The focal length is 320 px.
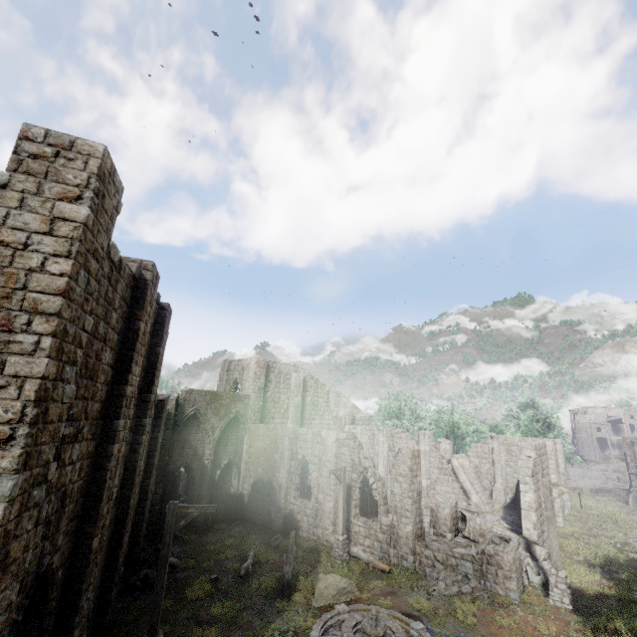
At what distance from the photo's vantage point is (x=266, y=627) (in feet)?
38.8

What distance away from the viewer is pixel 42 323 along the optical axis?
5012mm

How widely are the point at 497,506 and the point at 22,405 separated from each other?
34765mm

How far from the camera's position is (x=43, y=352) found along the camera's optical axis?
16.2ft

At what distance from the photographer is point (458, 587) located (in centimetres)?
1426

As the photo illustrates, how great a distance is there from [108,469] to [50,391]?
5.06m

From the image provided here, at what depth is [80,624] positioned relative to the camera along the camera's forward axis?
820cm

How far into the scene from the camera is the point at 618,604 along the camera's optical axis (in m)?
13.7

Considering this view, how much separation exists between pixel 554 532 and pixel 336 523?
460 inches

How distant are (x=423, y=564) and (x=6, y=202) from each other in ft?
69.6

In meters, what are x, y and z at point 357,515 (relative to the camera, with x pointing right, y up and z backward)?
(2.44, -12.22, -19.80)

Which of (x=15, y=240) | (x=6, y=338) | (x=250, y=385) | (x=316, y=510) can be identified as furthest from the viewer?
(x=250, y=385)

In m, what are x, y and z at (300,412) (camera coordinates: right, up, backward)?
(-1.89, -9.65, -32.69)

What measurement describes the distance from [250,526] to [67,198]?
1017 inches

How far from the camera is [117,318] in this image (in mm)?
9039

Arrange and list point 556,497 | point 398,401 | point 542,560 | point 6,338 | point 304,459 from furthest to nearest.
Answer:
point 398,401
point 304,459
point 542,560
point 556,497
point 6,338

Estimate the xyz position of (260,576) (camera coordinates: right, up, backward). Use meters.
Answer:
(-2.88, -12.77, -15.74)

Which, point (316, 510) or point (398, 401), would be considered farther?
point (398, 401)

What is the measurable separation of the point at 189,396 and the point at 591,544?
28.4 meters

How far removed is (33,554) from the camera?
618 centimetres

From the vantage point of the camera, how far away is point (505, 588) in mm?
13812

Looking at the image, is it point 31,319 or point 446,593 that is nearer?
point 31,319

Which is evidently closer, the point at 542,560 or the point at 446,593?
the point at 446,593
